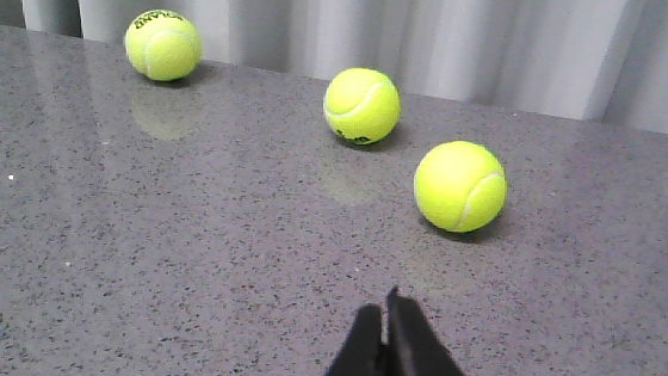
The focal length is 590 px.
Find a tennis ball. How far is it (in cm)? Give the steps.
Location: (162, 43)
Opposite edges: (162, 10), (162, 80)
Apparent size = 80 − 10 = 70 px
Actual size ≈ 6.5 cm
Distance from the camera = focal length × actual size / apparent size = 590 × 6.5 / 70 = 54.8 cm
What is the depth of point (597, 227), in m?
0.470
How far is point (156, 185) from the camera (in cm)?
43.5
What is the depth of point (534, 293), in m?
0.391
